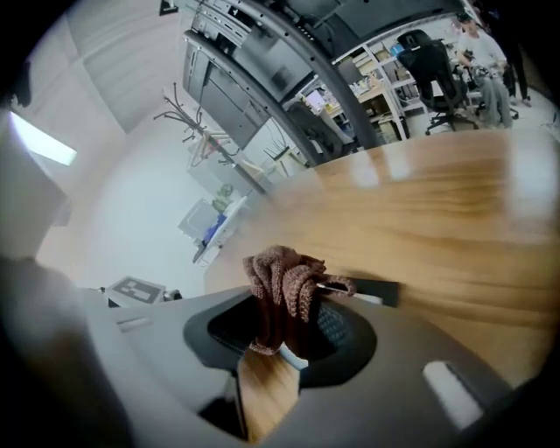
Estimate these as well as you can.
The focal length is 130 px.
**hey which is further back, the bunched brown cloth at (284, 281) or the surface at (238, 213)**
surface at (238, 213)

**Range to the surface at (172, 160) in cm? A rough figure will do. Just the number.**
142

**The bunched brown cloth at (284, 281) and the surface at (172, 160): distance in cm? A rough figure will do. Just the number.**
223

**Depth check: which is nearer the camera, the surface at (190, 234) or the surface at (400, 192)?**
surface at (400, 192)

